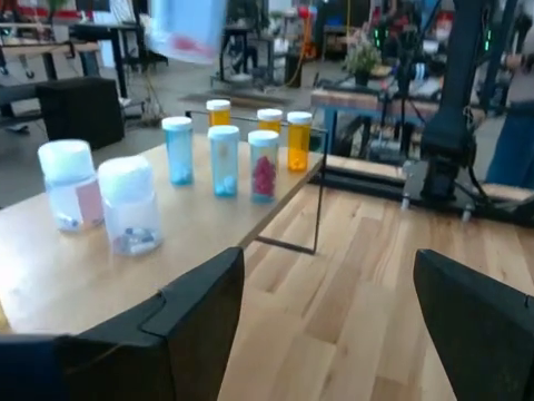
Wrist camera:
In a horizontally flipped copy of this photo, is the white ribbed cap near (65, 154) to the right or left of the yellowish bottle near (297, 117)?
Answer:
right
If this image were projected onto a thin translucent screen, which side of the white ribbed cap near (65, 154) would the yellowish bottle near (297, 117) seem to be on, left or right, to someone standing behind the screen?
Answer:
left
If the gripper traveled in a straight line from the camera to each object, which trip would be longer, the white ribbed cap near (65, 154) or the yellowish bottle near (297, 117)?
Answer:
the yellowish bottle
